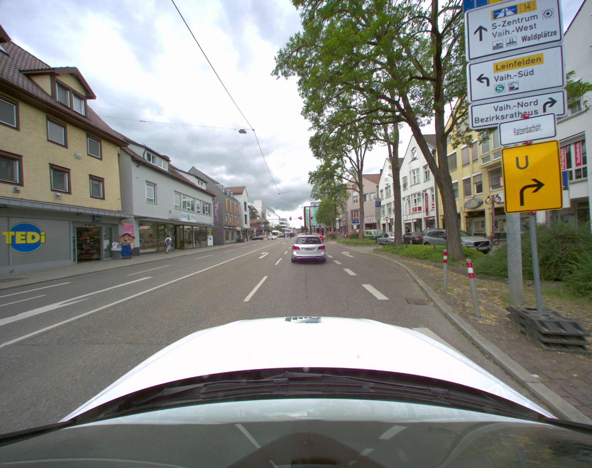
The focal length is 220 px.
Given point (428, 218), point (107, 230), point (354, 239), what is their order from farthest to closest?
1. point (428, 218)
2. point (354, 239)
3. point (107, 230)

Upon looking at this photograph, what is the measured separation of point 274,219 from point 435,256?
56929 mm

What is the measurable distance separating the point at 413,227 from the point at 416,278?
31552 mm

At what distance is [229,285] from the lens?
22.0 feet

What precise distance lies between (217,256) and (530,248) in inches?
626

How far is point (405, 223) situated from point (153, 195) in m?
41.0

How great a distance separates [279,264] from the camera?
11.3 metres

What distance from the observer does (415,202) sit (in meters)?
33.5

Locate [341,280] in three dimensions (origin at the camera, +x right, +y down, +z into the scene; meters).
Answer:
(1.33, 1.52, 7.20)

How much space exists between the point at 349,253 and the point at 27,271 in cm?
1822

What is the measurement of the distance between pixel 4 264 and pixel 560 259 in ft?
66.5

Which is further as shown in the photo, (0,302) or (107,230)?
(107,230)

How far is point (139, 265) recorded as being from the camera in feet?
44.9

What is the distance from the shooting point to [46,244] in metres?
11.9

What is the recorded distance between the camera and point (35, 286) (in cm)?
815

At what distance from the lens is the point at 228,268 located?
9.93 meters

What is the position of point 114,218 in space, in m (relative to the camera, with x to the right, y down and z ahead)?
(-13.54, -1.01, 16.12)

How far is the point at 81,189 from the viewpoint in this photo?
45.8 ft

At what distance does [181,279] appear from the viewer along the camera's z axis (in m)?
7.61

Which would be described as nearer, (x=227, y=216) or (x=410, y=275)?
(x=410, y=275)

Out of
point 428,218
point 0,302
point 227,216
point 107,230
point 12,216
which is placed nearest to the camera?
point 0,302

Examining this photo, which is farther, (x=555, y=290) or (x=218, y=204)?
(x=218, y=204)

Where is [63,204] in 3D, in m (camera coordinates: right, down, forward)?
(-13.72, -1.63, 12.83)
